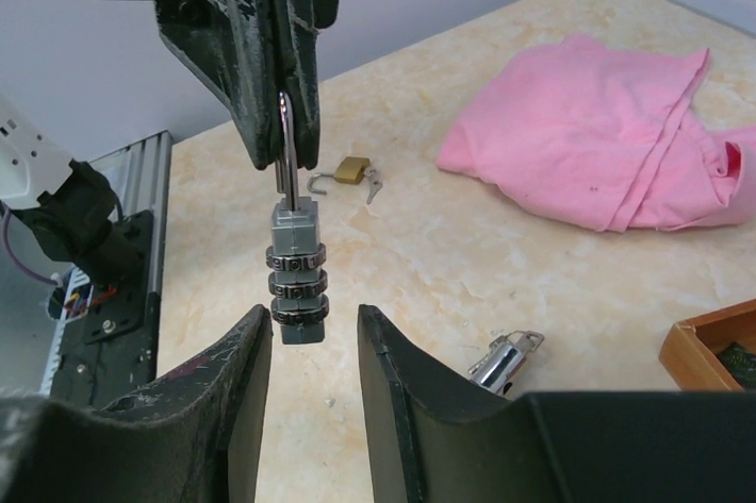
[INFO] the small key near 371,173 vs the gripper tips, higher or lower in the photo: higher
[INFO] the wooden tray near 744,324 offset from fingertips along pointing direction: 6.8 centimetres
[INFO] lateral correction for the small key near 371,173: right
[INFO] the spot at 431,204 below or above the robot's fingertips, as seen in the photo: above
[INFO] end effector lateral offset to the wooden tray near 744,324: 26.5 centimetres to the right
